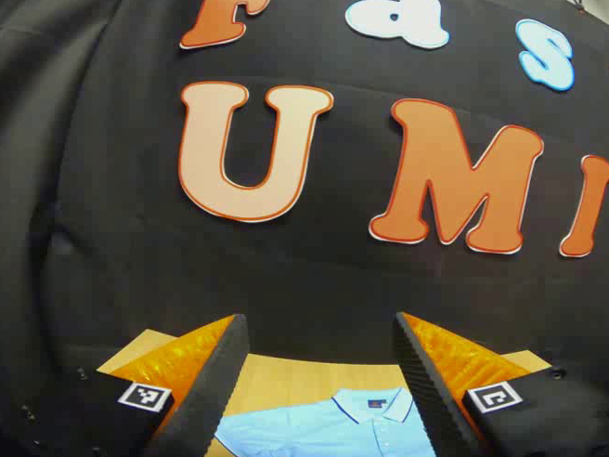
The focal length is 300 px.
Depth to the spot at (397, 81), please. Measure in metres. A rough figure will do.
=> The camera is 0.53 metres from the spot at (397, 81).
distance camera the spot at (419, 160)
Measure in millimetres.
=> It's roughly 545 millimetres from the lens.
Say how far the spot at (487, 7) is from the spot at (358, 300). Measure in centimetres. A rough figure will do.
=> It comes to 94 centimetres.
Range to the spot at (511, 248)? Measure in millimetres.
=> 553 millimetres or so.
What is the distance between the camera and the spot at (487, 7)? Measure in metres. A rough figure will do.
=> 0.47 metres or so.
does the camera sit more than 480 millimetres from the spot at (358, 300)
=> Yes
